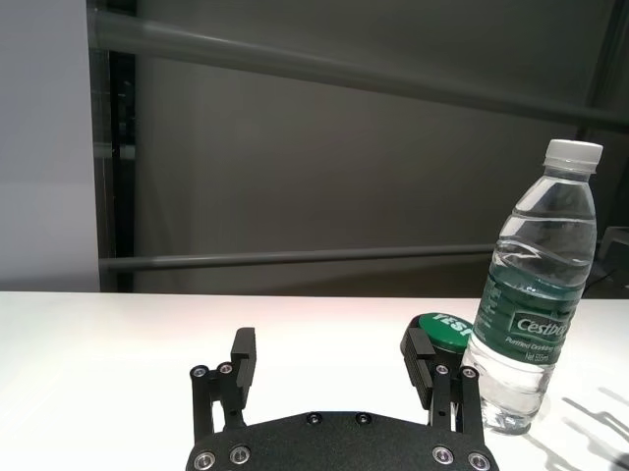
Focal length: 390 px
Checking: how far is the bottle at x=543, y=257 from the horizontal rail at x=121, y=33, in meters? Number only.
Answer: 0.522
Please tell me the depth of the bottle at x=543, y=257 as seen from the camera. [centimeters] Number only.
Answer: 25.4
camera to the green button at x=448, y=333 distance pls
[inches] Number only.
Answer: 14.0
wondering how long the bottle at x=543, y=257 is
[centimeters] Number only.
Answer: 21.4
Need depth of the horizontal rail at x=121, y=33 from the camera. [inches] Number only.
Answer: 18.7
